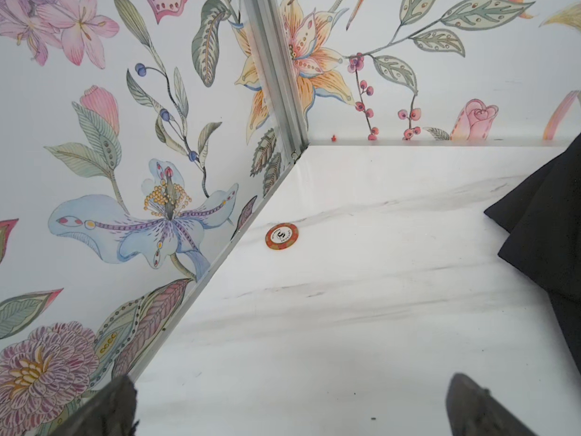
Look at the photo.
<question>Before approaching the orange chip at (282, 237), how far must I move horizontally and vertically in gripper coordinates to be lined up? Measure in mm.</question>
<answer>12 mm left, 98 mm down</answer>
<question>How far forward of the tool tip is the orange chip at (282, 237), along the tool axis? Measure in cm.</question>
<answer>25.2 cm</answer>
